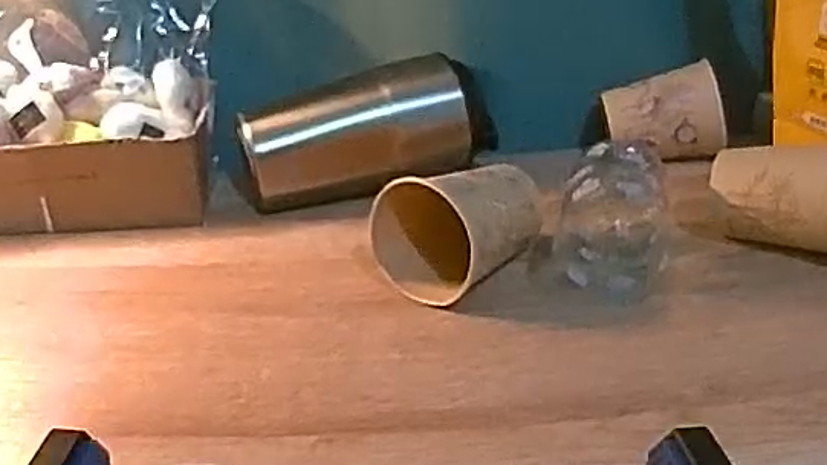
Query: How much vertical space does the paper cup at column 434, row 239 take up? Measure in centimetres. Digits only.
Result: 5.8
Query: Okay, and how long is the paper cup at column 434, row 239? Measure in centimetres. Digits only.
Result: 9.9
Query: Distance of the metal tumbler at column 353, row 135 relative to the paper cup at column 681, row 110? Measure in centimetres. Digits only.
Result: 23.2
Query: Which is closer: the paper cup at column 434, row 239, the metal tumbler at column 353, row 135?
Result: paper cup
